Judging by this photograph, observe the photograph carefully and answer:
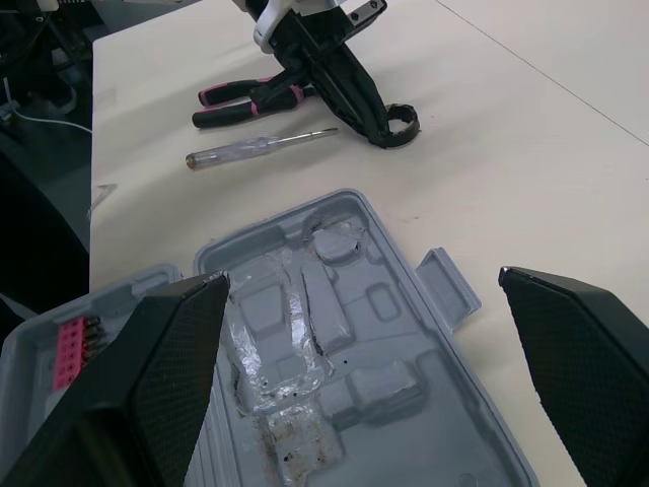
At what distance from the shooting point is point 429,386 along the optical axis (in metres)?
0.221

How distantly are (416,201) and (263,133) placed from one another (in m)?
0.175

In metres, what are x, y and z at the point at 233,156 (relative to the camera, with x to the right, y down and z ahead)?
(-0.087, -0.081, 0.374)

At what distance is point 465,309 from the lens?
0.241 meters

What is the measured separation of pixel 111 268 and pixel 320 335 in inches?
7.73

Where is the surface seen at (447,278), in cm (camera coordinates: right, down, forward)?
(7.7, 2.3, 25.4)

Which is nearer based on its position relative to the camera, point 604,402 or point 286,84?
point 604,402

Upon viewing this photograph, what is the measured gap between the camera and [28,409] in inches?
9.89

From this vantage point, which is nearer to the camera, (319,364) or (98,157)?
(319,364)

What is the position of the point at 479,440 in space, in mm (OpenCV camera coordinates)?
(78, 101, 201)

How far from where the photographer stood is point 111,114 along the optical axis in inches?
19.17

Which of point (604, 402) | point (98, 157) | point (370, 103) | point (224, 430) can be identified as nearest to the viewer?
point (604, 402)

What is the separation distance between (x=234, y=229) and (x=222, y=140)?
12.5 centimetres

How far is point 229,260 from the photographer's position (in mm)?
297

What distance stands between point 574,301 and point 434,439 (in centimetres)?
16.3

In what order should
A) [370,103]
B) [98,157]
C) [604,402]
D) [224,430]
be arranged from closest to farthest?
1. [604,402]
2. [224,430]
3. [370,103]
4. [98,157]

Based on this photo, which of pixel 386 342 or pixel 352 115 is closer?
pixel 386 342

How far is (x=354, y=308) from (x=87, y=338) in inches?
7.13

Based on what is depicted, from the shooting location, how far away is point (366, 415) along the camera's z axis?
0.221 metres

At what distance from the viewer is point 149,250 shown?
33.3 centimetres

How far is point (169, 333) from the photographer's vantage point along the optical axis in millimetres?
68

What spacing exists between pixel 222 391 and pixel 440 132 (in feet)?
0.918

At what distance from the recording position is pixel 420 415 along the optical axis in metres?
0.215
